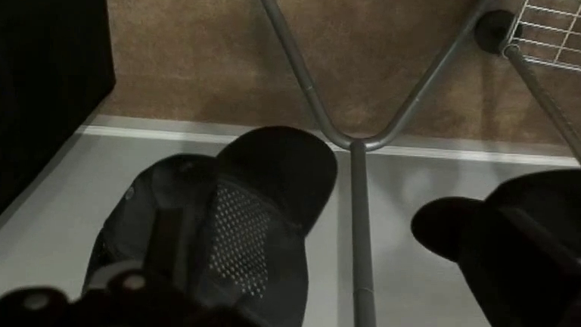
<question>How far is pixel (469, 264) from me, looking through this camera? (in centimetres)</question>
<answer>I'd say 41.1 cm.</answer>
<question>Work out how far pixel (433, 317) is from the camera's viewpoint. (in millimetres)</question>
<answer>About 933 mm.</answer>
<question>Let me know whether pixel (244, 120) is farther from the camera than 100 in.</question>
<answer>nope</answer>
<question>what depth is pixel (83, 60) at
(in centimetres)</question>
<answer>Approximately 122.5 cm.</answer>
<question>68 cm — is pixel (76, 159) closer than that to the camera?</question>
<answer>nope</answer>
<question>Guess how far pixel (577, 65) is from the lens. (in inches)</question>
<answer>It's about 47.8 in away.</answer>
